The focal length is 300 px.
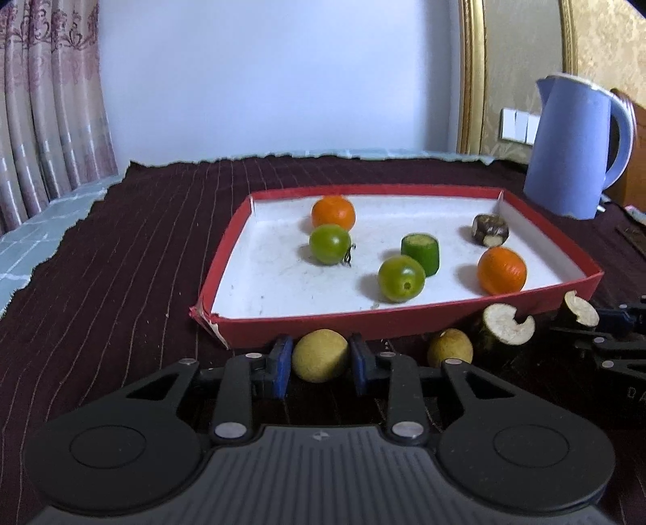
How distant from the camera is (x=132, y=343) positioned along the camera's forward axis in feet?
0.587

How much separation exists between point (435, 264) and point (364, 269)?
5.9 centimetres

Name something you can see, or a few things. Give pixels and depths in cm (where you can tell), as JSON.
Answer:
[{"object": "red tray", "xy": [323, 323]}, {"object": "yellow round fruit", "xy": [319, 360], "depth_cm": 13.2}, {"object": "green cylinder", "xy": [420, 254]}, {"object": "dark striped cloth", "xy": [120, 263], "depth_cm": 26.8}, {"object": "blue kettle", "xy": [573, 147]}]

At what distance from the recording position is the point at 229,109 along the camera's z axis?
2.702 ft

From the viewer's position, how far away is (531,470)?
0.039 m

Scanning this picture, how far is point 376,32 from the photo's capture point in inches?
25.82

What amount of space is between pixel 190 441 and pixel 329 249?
0.200 metres

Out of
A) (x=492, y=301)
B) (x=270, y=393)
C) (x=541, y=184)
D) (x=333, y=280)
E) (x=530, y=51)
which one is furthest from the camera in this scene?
(x=530, y=51)

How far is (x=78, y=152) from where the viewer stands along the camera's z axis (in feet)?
2.549

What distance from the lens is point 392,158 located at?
0.550 metres

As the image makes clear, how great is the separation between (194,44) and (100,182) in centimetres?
52.1

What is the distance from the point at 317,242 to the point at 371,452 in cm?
20.1

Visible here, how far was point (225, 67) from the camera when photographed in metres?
0.742

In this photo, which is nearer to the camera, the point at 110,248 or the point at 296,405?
the point at 296,405

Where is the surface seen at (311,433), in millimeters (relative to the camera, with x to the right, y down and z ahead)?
(-2, 37, 61)

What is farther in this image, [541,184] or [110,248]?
[541,184]

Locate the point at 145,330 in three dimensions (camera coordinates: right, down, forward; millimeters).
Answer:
(-128, 45, 191)

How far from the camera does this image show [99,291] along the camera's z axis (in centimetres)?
22.8
